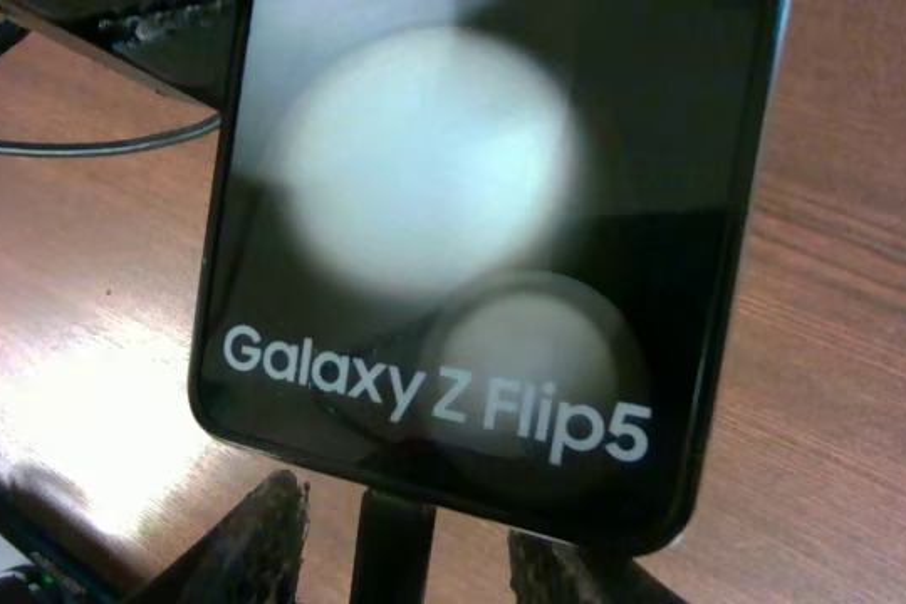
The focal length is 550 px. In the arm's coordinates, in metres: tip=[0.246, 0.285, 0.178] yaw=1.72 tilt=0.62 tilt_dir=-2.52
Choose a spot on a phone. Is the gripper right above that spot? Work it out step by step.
Phone: at (487, 160)
Going straight down, the gripper lands at: (411, 500)
Error right in the picture ≈ 0.019 m
Error up in the picture ≈ 0.049 m
Picture right, in the arm's axes = (cos(yaw), sin(yaw)) = (cos(1.72), sin(1.72)) = (-0.149, 0.989)
Picture up, in the arm's axes = (-sin(yaw), cos(yaw)) = (-0.989, -0.149)
Move = error right × picture right + error up × picture up = 0.019 × (-0.149, 0.989) + 0.049 × (-0.989, -0.149) = (-0.051, 0.011) m
New position = tip + move = (0.246, 0.285) + (-0.051, 0.011) = (0.195, 0.296) m
Length of the move = √((-0.051)² + 0.011²) = 0.052 m
Lined up (within 0.02 m)? 0.052 ≥ 0.02, so no
